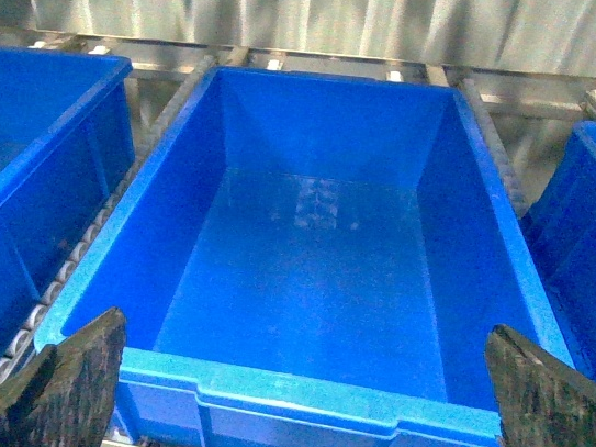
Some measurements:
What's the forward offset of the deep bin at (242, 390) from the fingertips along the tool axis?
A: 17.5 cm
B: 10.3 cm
B
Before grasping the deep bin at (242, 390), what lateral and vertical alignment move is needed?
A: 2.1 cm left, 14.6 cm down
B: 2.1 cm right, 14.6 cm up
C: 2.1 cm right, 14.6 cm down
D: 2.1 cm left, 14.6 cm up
A
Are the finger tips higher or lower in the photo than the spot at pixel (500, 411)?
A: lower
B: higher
B
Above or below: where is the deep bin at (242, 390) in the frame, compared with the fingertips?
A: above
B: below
B
